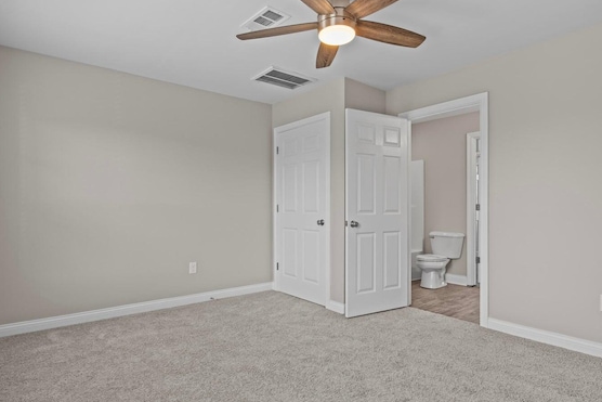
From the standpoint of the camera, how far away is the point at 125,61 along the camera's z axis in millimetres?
3492

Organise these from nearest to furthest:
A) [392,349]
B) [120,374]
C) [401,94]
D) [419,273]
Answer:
[120,374]
[392,349]
[401,94]
[419,273]

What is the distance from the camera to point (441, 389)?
7.13ft

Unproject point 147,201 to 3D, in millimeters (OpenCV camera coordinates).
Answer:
(-1601, 3, 3889)

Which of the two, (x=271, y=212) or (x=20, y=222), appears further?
(x=271, y=212)

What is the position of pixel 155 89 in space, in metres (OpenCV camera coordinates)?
(-1.54, -1.17, 3.97)

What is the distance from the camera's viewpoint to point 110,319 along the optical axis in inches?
140

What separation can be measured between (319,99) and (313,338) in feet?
8.33

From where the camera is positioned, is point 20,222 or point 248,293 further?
point 248,293

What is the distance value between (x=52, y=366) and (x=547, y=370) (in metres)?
3.33

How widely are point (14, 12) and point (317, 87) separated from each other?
2.69m

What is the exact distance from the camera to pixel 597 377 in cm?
234

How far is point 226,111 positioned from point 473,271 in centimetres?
388

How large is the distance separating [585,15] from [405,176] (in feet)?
6.44

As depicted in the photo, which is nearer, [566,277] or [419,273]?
[566,277]

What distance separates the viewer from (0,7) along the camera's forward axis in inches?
101

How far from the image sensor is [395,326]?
336 cm

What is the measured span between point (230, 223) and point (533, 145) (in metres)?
3.20

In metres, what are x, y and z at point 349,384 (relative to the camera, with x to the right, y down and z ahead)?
(0.29, 1.12, 2.25)

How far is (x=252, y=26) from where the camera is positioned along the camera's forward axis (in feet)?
9.16

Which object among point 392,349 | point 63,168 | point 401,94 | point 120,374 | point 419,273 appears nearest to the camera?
point 120,374

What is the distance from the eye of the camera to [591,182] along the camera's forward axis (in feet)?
9.08

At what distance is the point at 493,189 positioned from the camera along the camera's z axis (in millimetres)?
3336
